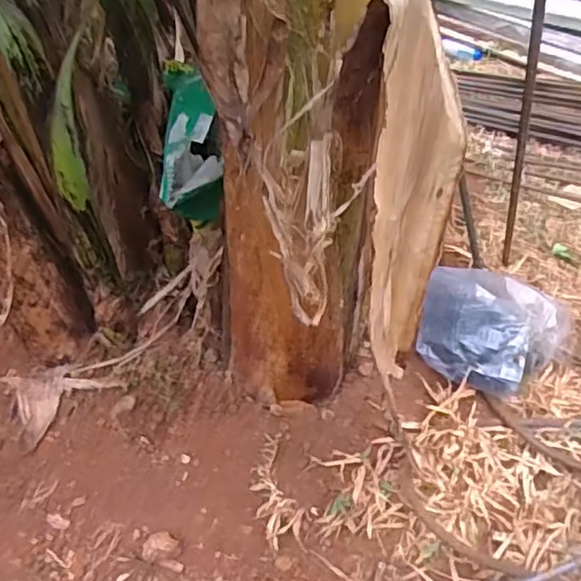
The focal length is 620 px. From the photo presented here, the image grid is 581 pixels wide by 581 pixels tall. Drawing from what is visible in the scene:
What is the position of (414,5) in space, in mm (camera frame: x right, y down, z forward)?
(105, -241, 526)

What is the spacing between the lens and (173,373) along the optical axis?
95.0 centimetres

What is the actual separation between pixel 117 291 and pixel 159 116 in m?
0.261

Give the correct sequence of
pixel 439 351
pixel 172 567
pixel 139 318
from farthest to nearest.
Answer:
pixel 139 318 → pixel 439 351 → pixel 172 567

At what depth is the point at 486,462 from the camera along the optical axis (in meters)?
0.849

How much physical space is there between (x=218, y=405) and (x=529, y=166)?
4.708ft

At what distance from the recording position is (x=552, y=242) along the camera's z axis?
150.9 cm

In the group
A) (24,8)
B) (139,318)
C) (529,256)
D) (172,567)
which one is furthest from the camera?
(529,256)

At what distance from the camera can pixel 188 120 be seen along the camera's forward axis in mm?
816

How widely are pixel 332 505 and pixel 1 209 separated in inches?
23.22

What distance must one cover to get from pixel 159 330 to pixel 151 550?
333 mm

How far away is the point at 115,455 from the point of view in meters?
0.895

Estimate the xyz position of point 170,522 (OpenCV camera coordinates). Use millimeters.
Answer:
(-162, 313, 835)

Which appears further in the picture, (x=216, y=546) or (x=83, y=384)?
(x=83, y=384)

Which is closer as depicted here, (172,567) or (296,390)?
(172,567)

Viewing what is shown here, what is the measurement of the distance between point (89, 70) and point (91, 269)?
0.262 m

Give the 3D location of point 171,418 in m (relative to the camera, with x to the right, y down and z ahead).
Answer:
(-0.178, 0.191, 0.924)

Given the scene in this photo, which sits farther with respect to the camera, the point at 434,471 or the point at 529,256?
the point at 529,256

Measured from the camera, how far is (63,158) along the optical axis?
29.82 inches

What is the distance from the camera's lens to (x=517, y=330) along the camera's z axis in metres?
0.856

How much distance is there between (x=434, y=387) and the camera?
903mm

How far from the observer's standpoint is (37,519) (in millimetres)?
853

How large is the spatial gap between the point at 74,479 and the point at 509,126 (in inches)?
76.47
